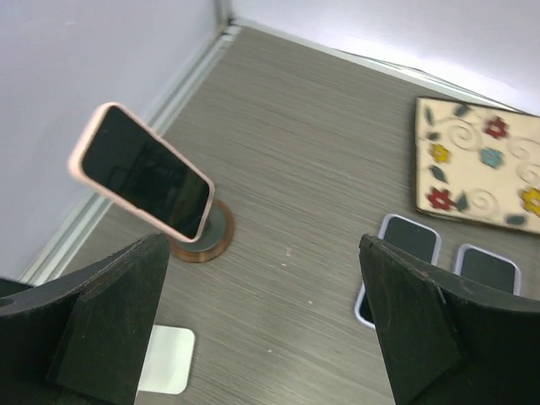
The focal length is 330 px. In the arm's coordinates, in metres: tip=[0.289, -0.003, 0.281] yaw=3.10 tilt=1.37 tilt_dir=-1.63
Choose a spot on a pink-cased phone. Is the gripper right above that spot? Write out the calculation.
Pink-cased phone: at (142, 171)
Where the gripper would land: (252, 328)
Error right in the image ~ -0.103 m
Error up in the image ~ 0.111 m
Image right, in the arm's axes = (cos(yaw), sin(yaw)) = (cos(3.10), sin(3.10)) = (-0.999, 0.042)
Image up, in the arm's axes = (-sin(yaw), cos(yaw)) = (-0.042, -0.999)
Move = error right * image right + error up * image up = -0.103 * (-0.999, 0.042) + 0.111 * (-0.042, -0.999) = (0.098, -0.115) m
Target = tip + move = (0.289, -0.003) + (0.098, -0.115) = (0.387, -0.118) m
Length of the move = sqrt(0.098**2 + (-0.115)**2) = 0.151 m
Lined up (within 0.02 m)? 0.151 >= 0.02, so no
